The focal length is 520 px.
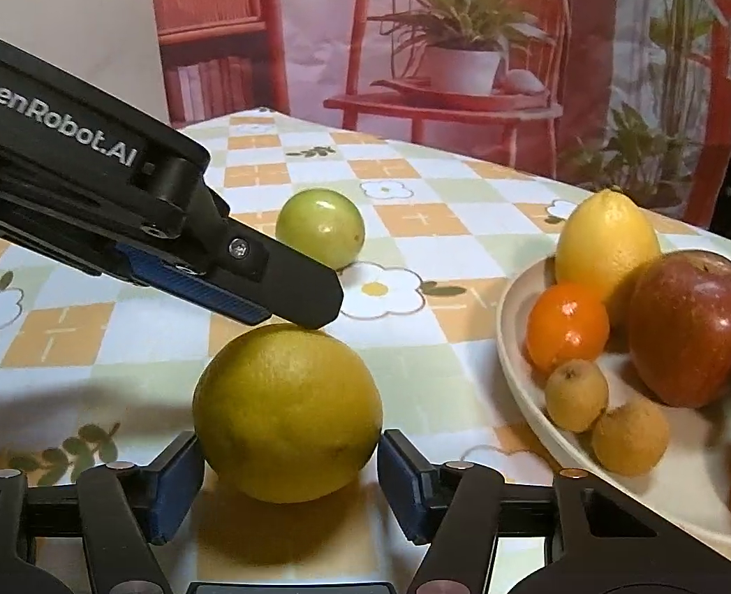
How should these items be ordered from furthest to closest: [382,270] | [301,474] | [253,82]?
[253,82] → [382,270] → [301,474]

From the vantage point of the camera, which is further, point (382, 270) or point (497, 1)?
point (497, 1)

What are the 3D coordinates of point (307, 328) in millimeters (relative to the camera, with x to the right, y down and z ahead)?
(-16, 8, 142)

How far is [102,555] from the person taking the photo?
0.06 metres

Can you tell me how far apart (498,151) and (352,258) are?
766 mm

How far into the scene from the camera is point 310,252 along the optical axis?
10.58 inches

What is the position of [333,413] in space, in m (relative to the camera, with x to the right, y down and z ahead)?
(-0.008, 0.028, 0.126)

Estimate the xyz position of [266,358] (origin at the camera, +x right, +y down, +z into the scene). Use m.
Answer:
(-0.024, 0.015, 0.126)

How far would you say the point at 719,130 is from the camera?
3.147 feet

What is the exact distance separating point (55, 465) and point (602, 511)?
18.0 centimetres

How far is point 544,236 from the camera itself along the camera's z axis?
1.114ft

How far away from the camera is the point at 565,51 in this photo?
857 millimetres

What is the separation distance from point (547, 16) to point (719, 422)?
86.7 centimetres

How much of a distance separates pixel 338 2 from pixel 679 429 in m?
0.81

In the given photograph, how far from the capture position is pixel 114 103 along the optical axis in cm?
8.1

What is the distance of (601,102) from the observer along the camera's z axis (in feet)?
3.01

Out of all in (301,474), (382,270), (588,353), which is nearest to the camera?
(301,474)

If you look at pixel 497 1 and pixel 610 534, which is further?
pixel 497 1

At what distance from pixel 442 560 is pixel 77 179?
0.08m

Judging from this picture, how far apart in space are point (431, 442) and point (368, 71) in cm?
78.9

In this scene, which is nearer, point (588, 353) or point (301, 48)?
point (588, 353)

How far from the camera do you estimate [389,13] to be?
0.79 m

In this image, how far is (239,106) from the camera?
0.83 m
